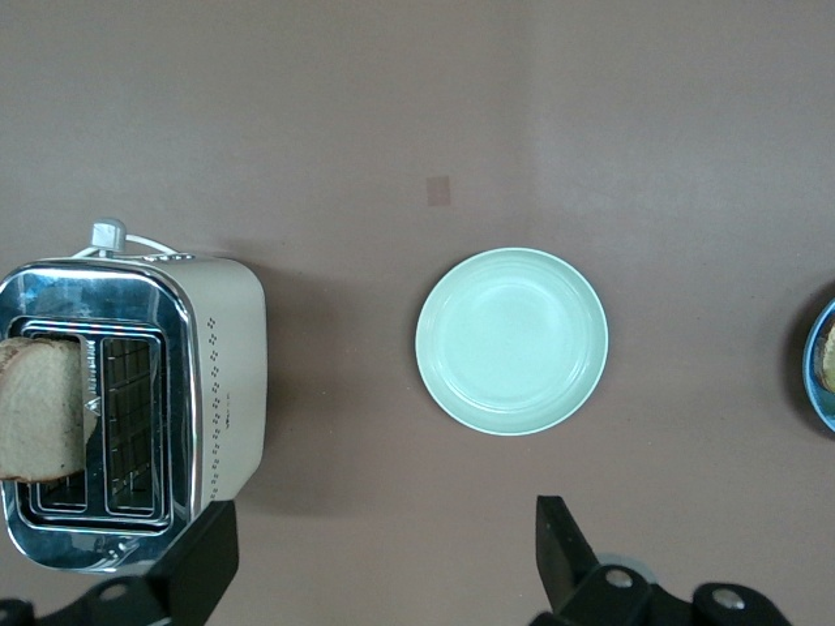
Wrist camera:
Operator: Does the mint-green plate seen at column 512, row 342 surpass 300mm in width?
Robot: No.
Operator: Which sits closer to the camera, the toaster seen at column 166, row 322 or the blue plate seen at column 813, row 344, in this frame? Answer in a sentence.
Robot: When the toaster seen at column 166, row 322 and the blue plate seen at column 813, row 344 are compared by distance to the camera, the closer is the toaster.
Operator: What depth does the camera see the mint-green plate seen at column 512, row 342 at? Answer in a sentence.
Robot: Relative to the camera, the mint-green plate seen at column 512, row 342 sits at a depth of 538mm.
Operator: depth from camera for the slice seen at column 42, row 429
Answer in a sentence.
Robot: Measured from the camera, the slice seen at column 42, row 429 is 360mm away.
